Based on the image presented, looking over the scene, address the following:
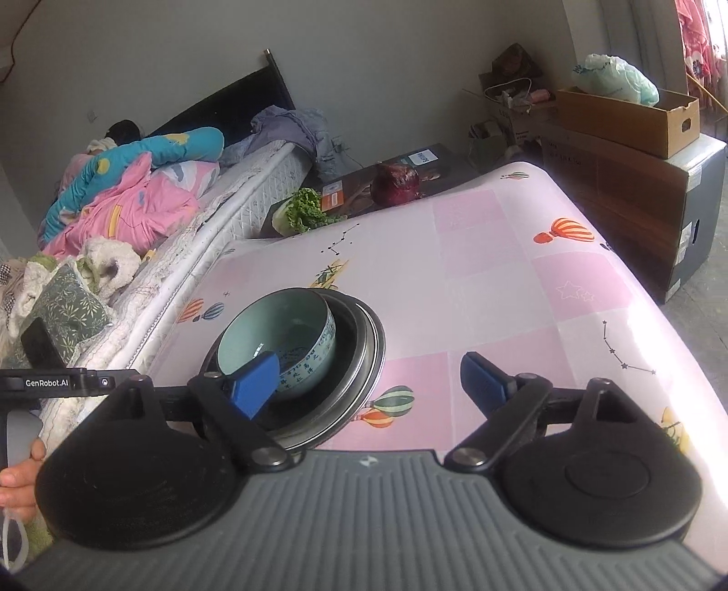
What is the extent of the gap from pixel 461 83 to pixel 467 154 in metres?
0.419

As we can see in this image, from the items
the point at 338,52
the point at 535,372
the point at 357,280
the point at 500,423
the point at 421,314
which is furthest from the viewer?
the point at 338,52

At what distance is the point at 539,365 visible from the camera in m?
0.254

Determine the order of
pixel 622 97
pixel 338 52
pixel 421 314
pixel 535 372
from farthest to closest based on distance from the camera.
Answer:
1. pixel 338 52
2. pixel 622 97
3. pixel 421 314
4. pixel 535 372

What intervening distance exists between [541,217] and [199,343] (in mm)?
512

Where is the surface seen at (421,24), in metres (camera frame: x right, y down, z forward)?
(0.276, -1.352, 1.431)

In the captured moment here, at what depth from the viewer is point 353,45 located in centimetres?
154.1

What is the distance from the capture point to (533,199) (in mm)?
454

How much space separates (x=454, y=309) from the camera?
342 mm

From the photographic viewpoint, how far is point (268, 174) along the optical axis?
3.998 ft

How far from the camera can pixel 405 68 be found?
62.96 inches

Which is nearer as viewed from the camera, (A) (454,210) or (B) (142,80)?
(A) (454,210)

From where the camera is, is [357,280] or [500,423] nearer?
[500,423]

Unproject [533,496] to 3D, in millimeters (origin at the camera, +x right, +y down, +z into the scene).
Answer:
(27, 36, 42)

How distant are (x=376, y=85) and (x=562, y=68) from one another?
99.5 centimetres

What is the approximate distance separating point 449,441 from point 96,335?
63.1cm

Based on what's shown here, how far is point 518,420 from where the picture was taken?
0.223 feet

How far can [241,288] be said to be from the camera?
534 mm

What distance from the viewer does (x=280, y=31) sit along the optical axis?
1.502 meters

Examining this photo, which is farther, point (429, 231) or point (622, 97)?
point (622, 97)

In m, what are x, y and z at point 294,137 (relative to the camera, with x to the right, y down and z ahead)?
(-0.360, -0.673, 1.515)

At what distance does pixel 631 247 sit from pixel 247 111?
199.2cm

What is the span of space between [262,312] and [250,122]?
70.94 inches
